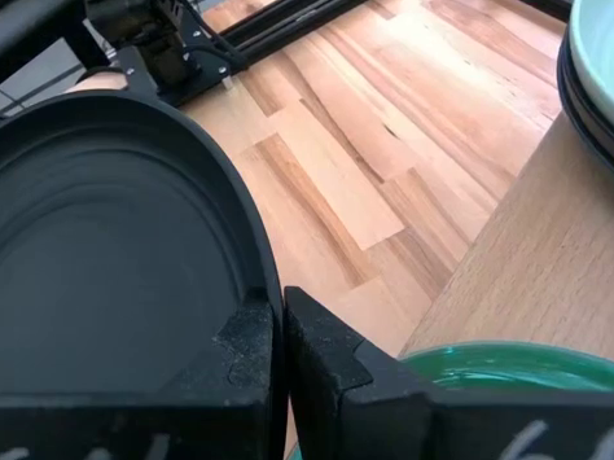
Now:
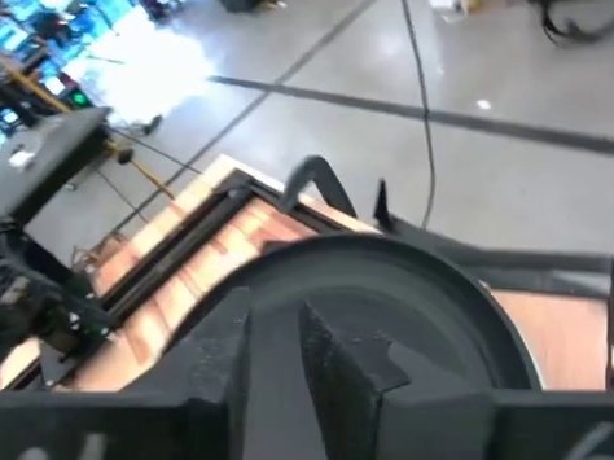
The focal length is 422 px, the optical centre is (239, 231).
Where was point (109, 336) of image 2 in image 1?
[225, 79]
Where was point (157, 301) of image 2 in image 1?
[290, 56]
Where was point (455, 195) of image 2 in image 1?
hidden
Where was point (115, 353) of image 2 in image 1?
[231, 101]
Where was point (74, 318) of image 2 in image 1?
[184, 46]
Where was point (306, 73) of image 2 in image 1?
out of view
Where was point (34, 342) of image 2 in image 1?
[112, 77]
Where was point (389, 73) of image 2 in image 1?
out of view
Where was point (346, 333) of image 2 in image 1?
on the gripper
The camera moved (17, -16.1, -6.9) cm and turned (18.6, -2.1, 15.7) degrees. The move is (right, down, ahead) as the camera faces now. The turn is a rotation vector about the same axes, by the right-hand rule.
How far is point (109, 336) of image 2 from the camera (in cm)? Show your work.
In image 1: (225, 79)
Lens distortion: small
Corrected for the turn = (225, 79) rotated by (-18.6, 2.1, -15.7) degrees = (221, 227)
Shift in x = 221 - 109 = 112 px
Pixels from centre = 221 - 239 = -18 px
Depth = (focal length * move right - pixels from centre * move ahead) / shift = (422 * 17 - (-18) * (-6.9)) / 112 = (7174 - 124.2) / 112 = 7049.8 / 112 = 62.9 cm
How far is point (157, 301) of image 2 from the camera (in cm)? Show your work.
In image 1: (290, 56)
Lens distortion: small
Corrected for the turn = (290, 56) rotated by (-18.6, 2.1, -15.7) degrees = (273, 192)
Shift in x = 273 - 157 = 116 px
Pixels from centre = 273 - 239 = 34 px
Depth = (focal length * move right - pixels from centre * move ahead) / shift = (422 * 17 - 34 * (-6.9)) / 116 = (7174 - (-234.6)) / 116 = 7408.6 / 116 = 63.9 cm
